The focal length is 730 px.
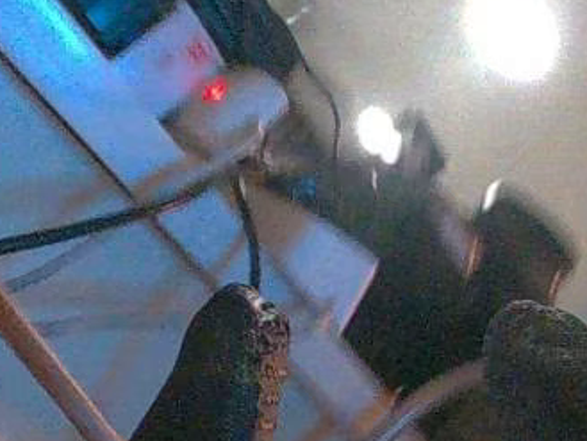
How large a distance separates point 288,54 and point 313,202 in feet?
0.317

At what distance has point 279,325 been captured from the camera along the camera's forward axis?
10.0cm

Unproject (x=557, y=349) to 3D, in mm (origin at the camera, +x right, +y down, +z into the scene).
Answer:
(32, 16, 86)

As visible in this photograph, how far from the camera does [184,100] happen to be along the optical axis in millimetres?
433

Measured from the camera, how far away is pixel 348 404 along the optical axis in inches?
19.81

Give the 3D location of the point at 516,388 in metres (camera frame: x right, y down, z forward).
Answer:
(0.028, 0.021, 0.088)

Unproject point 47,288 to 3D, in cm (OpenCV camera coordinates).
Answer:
(-13.9, 4.0, 41.5)

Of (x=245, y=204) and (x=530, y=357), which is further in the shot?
(x=245, y=204)

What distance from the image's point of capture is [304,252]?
433mm

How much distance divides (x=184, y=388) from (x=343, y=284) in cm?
37.2

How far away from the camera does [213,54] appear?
44.6cm

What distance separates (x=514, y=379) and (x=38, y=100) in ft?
1.111

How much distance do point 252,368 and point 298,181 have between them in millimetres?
391

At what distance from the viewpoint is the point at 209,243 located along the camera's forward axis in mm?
437

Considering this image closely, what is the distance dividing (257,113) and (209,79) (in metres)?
0.040

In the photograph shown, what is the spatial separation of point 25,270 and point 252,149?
5.65 inches

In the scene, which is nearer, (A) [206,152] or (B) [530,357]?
(B) [530,357]

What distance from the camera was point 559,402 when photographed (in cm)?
7.8

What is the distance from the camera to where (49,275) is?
1.352 feet

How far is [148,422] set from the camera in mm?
73
